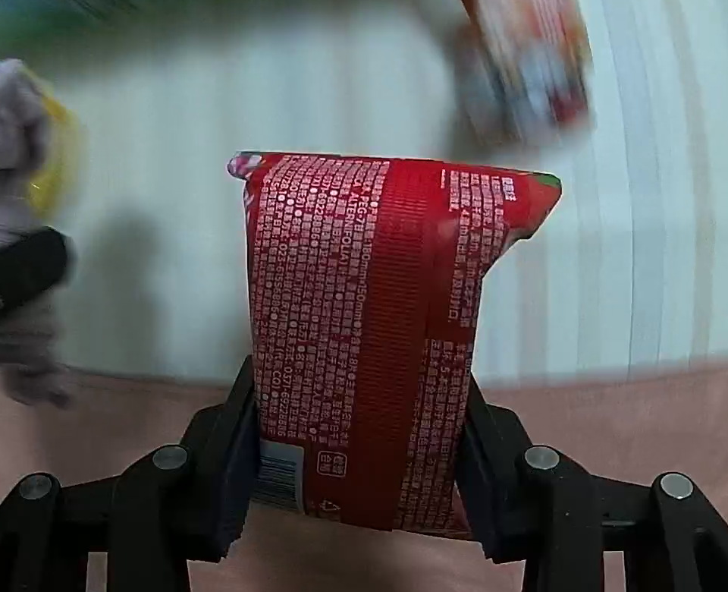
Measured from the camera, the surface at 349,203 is 0.089m away.
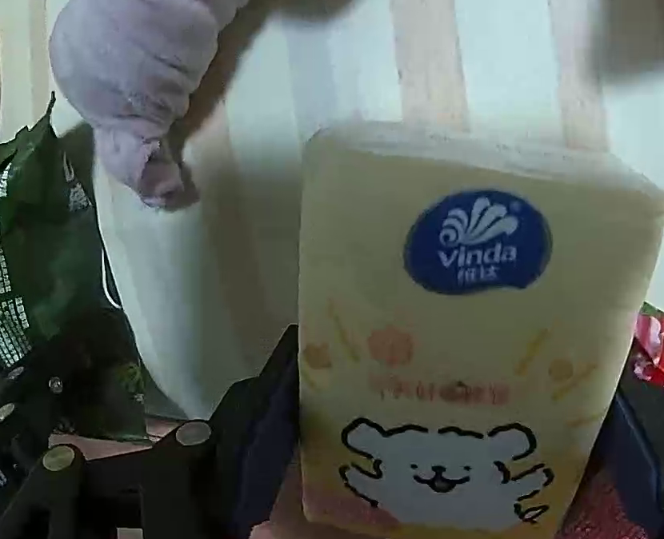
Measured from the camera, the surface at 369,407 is 0.091m away.
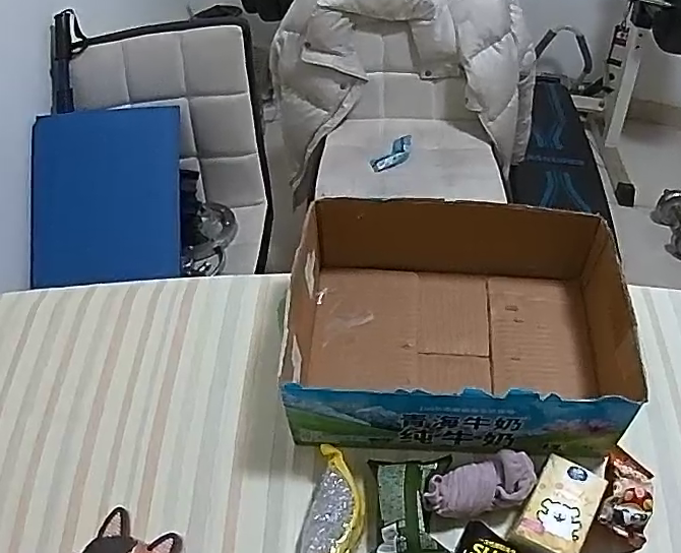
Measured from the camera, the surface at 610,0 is 1.725m away.
